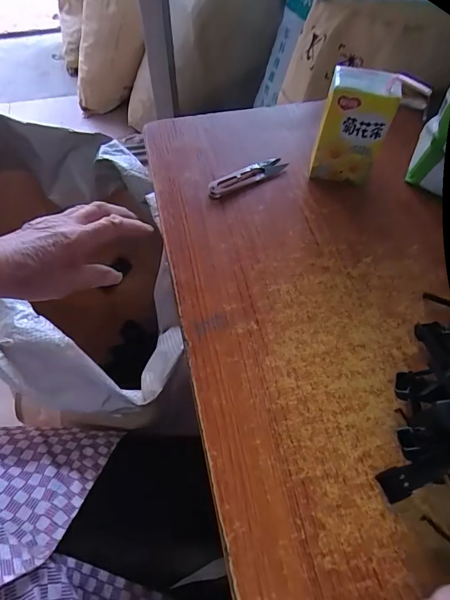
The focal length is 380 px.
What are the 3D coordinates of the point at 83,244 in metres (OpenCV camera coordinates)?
(-0.123, -0.048, 0.330)

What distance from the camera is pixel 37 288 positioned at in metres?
0.314

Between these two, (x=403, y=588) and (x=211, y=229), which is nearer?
(x=403, y=588)

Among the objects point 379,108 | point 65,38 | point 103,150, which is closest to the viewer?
point 379,108

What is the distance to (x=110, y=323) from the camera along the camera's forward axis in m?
0.915

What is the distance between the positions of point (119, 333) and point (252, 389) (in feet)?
2.222

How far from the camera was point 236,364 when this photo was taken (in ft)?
1.086

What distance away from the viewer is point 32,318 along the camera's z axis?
39.8cm

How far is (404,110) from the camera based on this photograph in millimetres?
505

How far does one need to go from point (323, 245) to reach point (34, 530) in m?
0.367

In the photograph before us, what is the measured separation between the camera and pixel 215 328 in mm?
348

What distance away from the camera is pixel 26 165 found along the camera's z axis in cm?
52.6

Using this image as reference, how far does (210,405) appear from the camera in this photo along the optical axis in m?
0.314

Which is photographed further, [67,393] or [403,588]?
[67,393]

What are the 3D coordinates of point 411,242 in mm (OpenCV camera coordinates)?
(198, -61, 403)

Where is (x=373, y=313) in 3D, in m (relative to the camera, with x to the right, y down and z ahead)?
(0.140, 0.013, 0.359)

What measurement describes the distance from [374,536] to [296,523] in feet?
0.181

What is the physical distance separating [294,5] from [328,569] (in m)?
1.081

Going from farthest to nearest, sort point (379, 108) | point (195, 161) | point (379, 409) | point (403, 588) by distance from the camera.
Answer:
1. point (195, 161)
2. point (379, 108)
3. point (379, 409)
4. point (403, 588)

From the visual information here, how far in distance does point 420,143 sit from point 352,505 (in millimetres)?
385

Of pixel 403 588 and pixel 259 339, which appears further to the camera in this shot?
pixel 259 339

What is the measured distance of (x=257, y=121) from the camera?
0.489m

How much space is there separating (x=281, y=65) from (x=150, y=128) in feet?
2.177
